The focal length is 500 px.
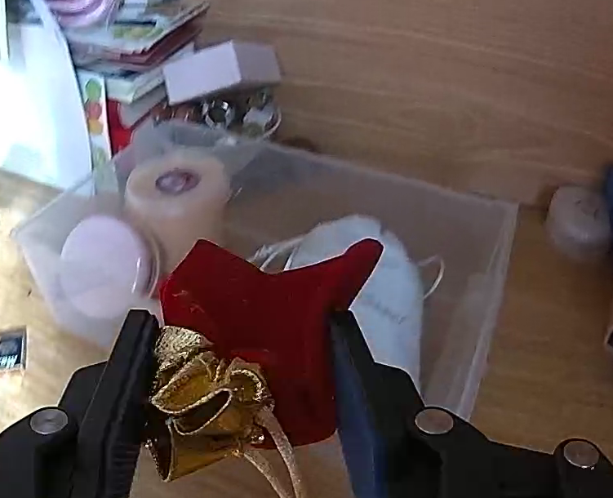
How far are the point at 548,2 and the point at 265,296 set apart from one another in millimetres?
326

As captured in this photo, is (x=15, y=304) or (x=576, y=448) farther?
(x=15, y=304)

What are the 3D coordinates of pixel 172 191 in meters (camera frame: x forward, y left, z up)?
(0.305, 0.083, 0.035)

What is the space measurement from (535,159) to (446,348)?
0.193 meters

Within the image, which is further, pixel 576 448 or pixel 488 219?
pixel 488 219

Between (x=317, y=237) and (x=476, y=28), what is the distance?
0.688ft

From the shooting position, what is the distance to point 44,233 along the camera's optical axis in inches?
10.65

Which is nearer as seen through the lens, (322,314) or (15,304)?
(322,314)

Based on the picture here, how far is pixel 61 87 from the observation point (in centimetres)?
34.8

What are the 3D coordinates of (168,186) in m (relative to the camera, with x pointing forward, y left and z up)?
(0.307, 0.087, 0.039)

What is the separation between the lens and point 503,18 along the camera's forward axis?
1.082 ft

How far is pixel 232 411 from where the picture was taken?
0.101 metres

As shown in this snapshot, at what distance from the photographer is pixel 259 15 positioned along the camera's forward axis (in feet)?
1.291

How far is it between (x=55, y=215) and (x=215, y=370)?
225 mm

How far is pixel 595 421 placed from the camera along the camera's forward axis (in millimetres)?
255

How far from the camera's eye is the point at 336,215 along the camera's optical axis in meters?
0.344

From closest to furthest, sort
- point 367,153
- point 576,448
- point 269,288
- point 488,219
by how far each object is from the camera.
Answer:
point 576,448 < point 269,288 < point 488,219 < point 367,153

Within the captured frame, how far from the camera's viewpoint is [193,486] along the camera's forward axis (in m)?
0.226

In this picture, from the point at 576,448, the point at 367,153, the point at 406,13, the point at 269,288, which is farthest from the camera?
the point at 367,153

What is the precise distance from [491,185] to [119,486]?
40.5 cm

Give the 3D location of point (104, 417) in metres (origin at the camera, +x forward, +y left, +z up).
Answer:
(0.077, 0.033, -0.029)

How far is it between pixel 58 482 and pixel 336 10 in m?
0.387

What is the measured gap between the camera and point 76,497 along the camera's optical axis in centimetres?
6.3
